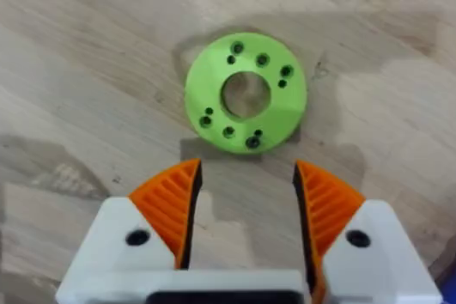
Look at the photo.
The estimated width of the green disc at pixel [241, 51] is 8.6 cm.
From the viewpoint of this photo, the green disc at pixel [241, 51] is 21.7 cm away.
